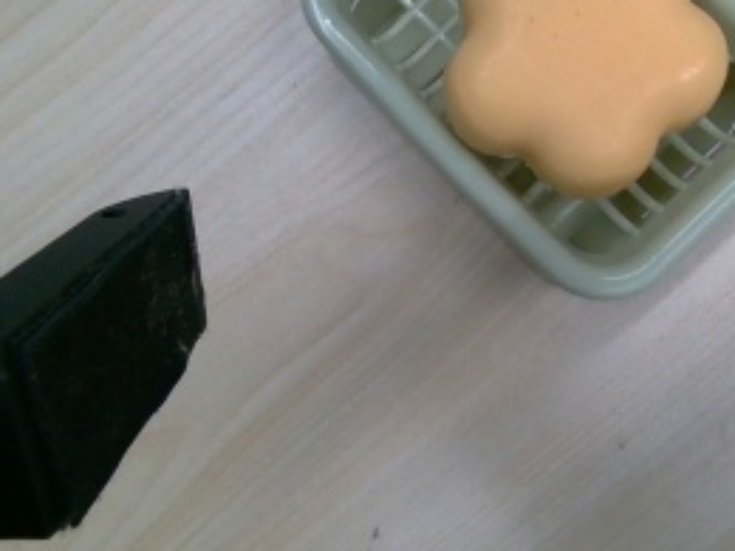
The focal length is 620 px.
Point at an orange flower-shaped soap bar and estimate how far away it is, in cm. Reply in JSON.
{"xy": [586, 49], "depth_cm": 13.3}
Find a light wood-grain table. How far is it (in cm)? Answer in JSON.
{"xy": [286, 413], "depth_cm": 18.7}
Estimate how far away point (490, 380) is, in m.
0.185
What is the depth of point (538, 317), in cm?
18.4
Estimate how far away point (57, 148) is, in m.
0.191
